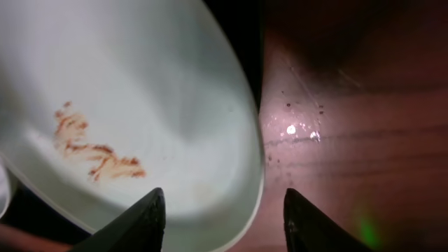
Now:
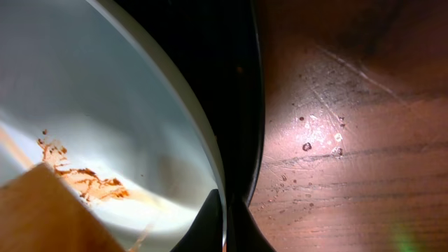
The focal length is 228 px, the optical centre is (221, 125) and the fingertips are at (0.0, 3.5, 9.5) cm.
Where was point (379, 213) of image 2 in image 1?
[345, 190]
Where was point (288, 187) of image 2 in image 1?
[273, 166]
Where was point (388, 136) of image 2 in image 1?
[356, 124]
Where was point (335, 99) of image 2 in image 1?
[317, 90]
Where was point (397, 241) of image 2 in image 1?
[357, 213]
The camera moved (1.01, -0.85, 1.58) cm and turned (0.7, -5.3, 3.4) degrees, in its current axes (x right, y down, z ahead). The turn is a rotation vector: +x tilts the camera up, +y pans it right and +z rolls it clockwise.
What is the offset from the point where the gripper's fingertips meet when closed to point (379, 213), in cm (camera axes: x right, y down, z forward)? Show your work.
In image 1: (345, 190)
Lens distortion: small
Corrected for the turn = (345, 190) rotated by (-0.7, 5.3, -3.4) degrees = (378, 188)
Parallax in y = 188 - 213 = -25 px
Pixels from centre = 188 - 125 = 63 px
Depth = (focal length · move down - pixels from centre · move ahead) / parallax = (228 · (-0.85) - 63 · 1.58) / (-25) = (-193.8 - 99.54) / (-25) = -293.34 / (-25) = 11.7 cm
Right of the camera ≈ 8.2 cm
Down from the camera ≈ 4.7 cm
From the fingertips = (right, down, depth) - fingertips = (8.2, 4.7, 11.7) - (0.0, 3.5, 9.5) = (8.2, 1.2, 2.2) cm
Between the fingers? no
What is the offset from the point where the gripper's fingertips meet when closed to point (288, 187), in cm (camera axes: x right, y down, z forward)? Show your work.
In image 1: (273, 166)
Lens distortion: small
Corrected for the turn = (273, 166) rotated by (-0.7, 5.3, -3.4) degrees = (298, 166)
Parallax in y = 166 - 187 = -21 px
Pixels from centre = 166 - 125 = 41 px
Depth = (focal length · move down - pixels from centre · move ahead) / parallax = (228 · (-0.85) - 41 · 1.58) / (-21) = (-193.8 - 64.78) / (-21) = -258.58 / (-21) = 12.3 cm
Right of the camera = (x - centre x) · depth / focal length = (288 - 221) · 12.3 / 228 = 3.6 cm
Down from the camera = (y - centre y) · depth / focal length = (187 - 125) · 12.3 / 228 = 3.3 cm
From the fingertips = (right, down, depth) - fingertips = (3.6, 3.3, 12.3) - (0.0, 3.5, 9.5) = (3.6, -0.2, 2.8) cm
Between the fingers? no
